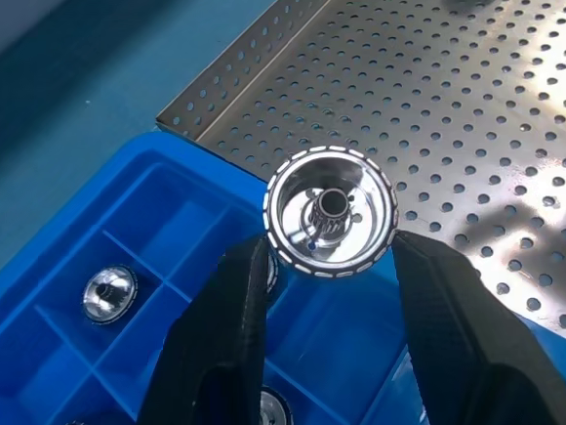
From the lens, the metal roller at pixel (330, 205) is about 4.3 in away.
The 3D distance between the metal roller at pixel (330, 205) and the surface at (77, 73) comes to 14.5 in.
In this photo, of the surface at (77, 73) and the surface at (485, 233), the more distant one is the surface at (77, 73).
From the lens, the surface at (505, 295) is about 7.6 in away.
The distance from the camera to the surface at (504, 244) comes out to 8.1 in.
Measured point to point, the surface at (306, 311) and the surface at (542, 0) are 11.7 in apart.
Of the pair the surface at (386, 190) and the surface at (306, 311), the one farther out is the surface at (306, 311).
